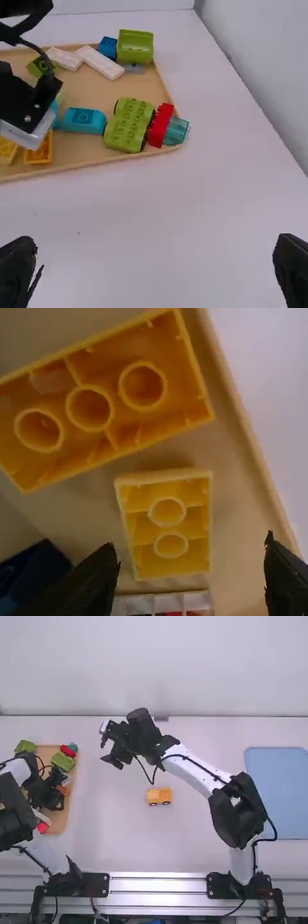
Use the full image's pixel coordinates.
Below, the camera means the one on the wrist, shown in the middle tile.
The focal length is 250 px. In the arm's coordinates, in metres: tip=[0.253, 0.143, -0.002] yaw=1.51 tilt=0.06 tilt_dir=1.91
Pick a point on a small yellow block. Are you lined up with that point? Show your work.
Small yellow block: pixel (170, 527)
Spot straight below the gripper: (191, 550)
Offset right in the image ~ -0.007 m
Offset up in the image ~ 0.012 m
Image right, in the arm's axes = (cos(yaw), sin(yaw)) = (cos(1.51), sin(1.51)) = (0.061, 0.998)
Image up, in the arm's axes = (-sin(yaw), cos(yaw)) = (-0.998, 0.061)
Move = offset right * image right + offset up * image up = -0.007 * (0.061, 0.998) + 0.012 * (-0.998, 0.061) = (-0.012, -0.006) m
Goal = tip + move = (0.253, 0.143) + (-0.012, -0.006) = (0.241, 0.137) m
Distance to move = sqrt((-0.012)**2 + (-0.006)**2) = 0.013 m
Lined up (within 0.02 m)? 0.013 < 0.02, so yes
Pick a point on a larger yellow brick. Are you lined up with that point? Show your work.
Larger yellow brick: pixel (89, 409)
Spot straight below the gripper: (191, 550)
Offset right in the image ~ -0.029 m
Offset up in the image ~ 0.054 m
Image right, in the arm's axes = (cos(yaw), sin(yaw)) = (cos(1.51), sin(1.51)) = (0.061, 0.998)
Image up, in the arm's axes = (-sin(yaw), cos(yaw)) = (-0.998, 0.061)
Move = offset right * image right + offset up * image up = -0.029 * (0.061, 0.998) + 0.054 * (-0.998, 0.061) = (-0.056, -0.026) m
Goal = tip + move = (0.253, 0.143) + (-0.056, -0.026) = (0.197, 0.117) m
Distance to move = sqrt((-0.056)**2 + (-0.026)**2) = 0.062 m
Lined up (within 0.02 m)? 0.062 >= 0.02, so no
